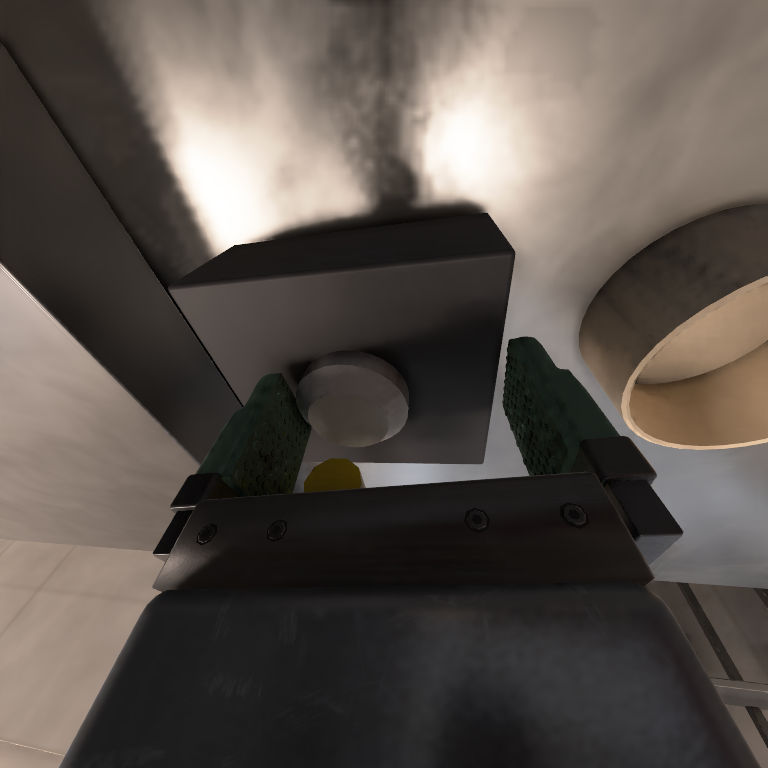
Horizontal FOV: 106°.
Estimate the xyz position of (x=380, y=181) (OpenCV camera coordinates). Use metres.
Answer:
(-0.002, -0.090, 0.127)

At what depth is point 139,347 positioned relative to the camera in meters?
0.157

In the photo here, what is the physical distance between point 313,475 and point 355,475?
16 millimetres

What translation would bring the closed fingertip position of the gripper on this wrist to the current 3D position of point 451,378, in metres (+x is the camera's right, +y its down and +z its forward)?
(0.024, -0.005, -0.004)

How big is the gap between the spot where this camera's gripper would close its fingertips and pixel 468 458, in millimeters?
68

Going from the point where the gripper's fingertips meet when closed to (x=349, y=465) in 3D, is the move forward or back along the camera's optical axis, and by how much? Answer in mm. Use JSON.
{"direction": "back", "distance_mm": 22}

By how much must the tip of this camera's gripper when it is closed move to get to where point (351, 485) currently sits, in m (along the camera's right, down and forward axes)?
(-0.017, 0.034, -0.028)

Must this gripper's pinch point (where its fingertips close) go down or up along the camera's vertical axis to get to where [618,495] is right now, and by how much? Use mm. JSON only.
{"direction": "down", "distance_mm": 22}

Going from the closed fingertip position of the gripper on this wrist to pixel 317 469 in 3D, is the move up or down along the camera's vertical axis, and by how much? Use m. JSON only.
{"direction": "down", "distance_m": 0.030}

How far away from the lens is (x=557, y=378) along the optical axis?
0.294 feet

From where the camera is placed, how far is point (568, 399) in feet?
0.270

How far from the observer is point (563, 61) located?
3.90 inches

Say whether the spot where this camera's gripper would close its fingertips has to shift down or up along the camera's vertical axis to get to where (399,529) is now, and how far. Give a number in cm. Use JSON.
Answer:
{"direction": "down", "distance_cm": 2.7}

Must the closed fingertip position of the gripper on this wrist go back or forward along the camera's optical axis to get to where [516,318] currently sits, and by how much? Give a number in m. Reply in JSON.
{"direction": "forward", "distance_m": 0.032}

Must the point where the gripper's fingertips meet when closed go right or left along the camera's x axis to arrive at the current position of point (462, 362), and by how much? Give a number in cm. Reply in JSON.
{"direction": "right", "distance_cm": 2.8}

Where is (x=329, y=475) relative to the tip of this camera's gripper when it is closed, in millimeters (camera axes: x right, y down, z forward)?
(-26, 32, -24)

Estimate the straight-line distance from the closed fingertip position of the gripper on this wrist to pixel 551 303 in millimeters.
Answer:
100

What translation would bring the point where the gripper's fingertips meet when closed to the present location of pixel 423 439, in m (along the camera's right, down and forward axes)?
(0.016, 0.028, 0.026)

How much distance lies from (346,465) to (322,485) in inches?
0.44
